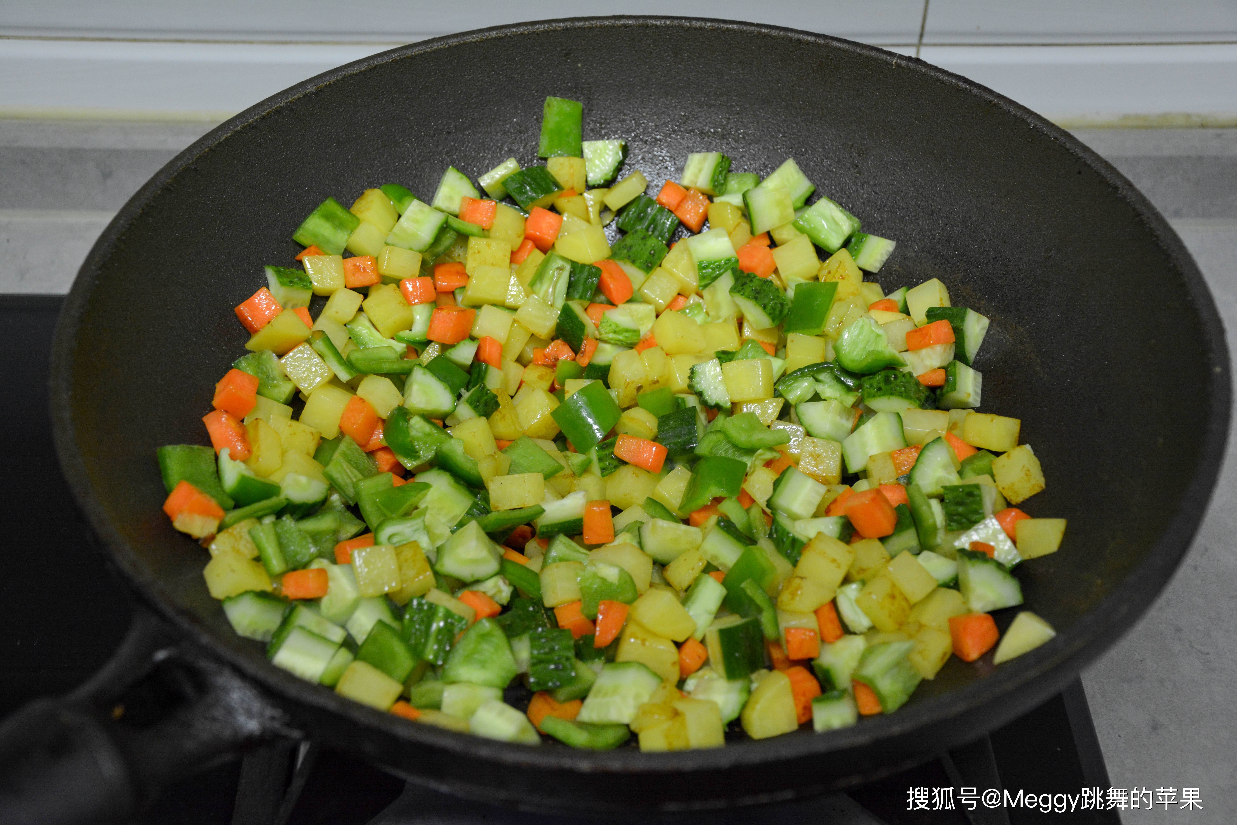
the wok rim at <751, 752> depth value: 28.8 cm
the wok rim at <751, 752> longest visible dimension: 31.0 cm
